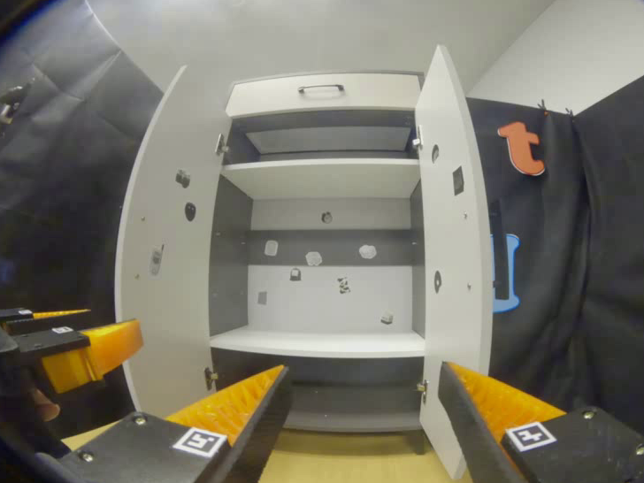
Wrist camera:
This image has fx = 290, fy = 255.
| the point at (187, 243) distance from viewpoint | 476 millimetres. |
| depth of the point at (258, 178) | 675 millimetres. |
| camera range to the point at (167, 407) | 323 millimetres. |
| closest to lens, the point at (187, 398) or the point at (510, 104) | The point at (187, 398). |
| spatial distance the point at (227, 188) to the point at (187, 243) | 248 millimetres. |
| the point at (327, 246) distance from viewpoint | 851 millimetres. |
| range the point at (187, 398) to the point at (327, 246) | 607 millimetres. |
